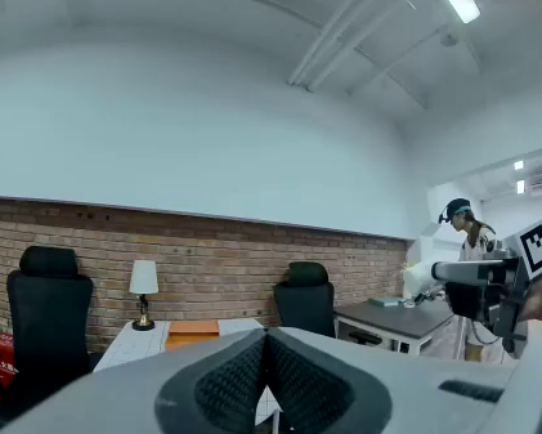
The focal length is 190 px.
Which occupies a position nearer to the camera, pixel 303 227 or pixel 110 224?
pixel 110 224

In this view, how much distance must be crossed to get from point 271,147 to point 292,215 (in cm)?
53.9

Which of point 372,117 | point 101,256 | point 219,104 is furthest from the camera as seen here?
point 372,117

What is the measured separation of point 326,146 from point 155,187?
56.21 inches

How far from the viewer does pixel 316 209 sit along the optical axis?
1.503 metres

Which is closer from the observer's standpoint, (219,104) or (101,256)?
(101,256)

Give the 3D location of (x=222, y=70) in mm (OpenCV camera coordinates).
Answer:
(-386, -1221, 1391)

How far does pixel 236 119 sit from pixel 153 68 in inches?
30.15

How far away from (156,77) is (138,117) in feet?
1.271

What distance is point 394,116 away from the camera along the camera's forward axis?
8.014 feet

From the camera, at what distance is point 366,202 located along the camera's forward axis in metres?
1.794

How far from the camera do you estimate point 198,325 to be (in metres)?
0.864

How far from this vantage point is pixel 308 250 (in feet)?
5.140

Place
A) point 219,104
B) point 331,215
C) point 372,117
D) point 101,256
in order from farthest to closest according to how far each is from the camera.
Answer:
point 372,117, point 331,215, point 219,104, point 101,256

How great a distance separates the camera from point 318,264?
1442 mm

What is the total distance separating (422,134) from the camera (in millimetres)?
2268

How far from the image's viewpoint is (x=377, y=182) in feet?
6.410

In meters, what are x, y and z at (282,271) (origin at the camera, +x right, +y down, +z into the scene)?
(0.090, 0.409, 1.432)

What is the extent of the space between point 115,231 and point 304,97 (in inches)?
75.56

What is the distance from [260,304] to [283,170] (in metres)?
0.998

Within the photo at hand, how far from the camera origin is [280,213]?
1.357 metres

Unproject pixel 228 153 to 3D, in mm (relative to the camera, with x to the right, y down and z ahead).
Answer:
(-283, -430, 1276)

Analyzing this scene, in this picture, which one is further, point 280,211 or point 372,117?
point 372,117
